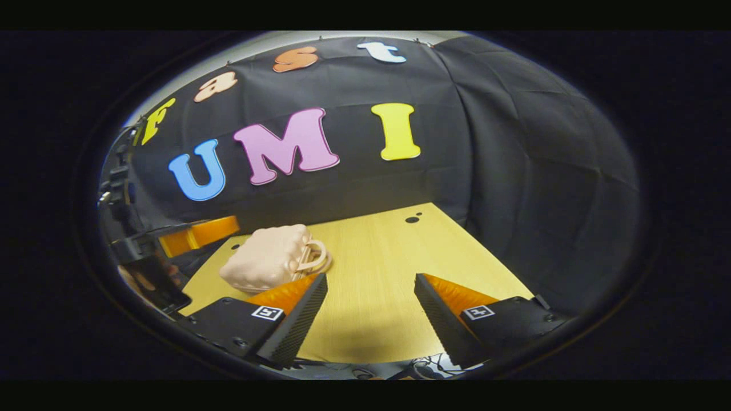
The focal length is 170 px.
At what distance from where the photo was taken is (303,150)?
1.788ft

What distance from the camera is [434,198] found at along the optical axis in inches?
30.22

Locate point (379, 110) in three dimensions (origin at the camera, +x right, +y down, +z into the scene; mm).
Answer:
(49, -445, 497)

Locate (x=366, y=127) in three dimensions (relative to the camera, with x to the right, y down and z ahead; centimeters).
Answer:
(0.4, -37.4, 53.3)

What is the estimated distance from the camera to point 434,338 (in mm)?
221

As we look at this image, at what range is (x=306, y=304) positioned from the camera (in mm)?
92

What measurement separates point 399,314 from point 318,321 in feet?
0.585

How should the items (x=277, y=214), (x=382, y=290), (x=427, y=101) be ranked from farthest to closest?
1. (x=277, y=214)
2. (x=427, y=101)
3. (x=382, y=290)

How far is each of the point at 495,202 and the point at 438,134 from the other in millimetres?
442

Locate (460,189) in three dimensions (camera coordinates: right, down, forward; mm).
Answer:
(473, -167, 755)

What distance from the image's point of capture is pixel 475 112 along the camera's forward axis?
484mm

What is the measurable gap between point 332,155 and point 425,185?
1.385 feet

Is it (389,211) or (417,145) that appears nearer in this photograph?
(417,145)

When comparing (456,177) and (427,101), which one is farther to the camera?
(456,177)

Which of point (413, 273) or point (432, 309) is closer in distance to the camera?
point (432, 309)

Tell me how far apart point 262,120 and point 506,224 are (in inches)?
45.31

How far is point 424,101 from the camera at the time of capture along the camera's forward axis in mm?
484

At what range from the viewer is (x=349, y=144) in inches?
22.26

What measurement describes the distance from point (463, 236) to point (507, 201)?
0.372 meters

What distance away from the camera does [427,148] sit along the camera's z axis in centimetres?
61.3

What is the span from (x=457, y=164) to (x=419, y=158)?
206 millimetres

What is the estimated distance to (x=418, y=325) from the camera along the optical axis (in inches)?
10.36

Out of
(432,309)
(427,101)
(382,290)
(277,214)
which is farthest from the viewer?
(277,214)
